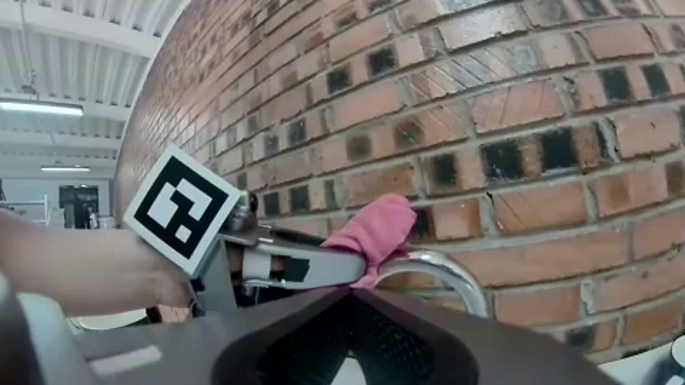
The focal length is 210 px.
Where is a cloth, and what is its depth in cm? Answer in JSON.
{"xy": [376, 226], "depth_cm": 19.0}
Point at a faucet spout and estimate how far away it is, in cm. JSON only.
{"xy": [450, 274], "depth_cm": 17.3}
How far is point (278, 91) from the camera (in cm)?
40.5
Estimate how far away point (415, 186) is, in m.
0.273
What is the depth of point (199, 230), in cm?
11.9
